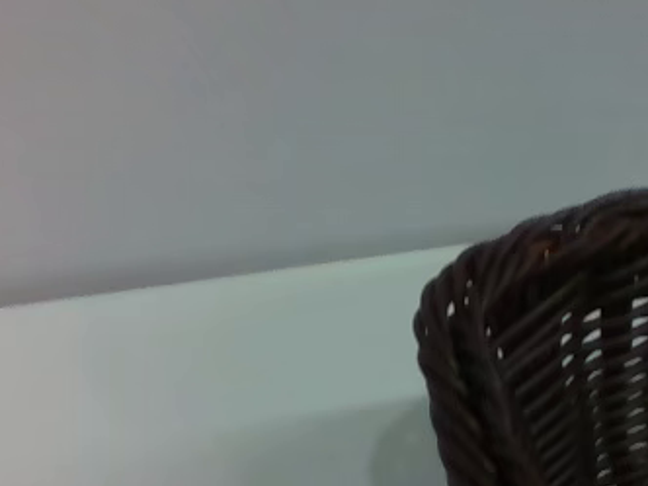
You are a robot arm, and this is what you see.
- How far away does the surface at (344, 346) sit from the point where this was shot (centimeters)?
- ~42.8 centimeters
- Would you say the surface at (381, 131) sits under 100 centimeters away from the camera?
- yes
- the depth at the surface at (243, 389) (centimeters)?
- ~41.2 centimeters
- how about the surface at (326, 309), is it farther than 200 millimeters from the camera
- yes
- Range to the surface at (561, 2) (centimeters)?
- ~41.6 centimeters
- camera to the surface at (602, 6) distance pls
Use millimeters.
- ~421 millimeters
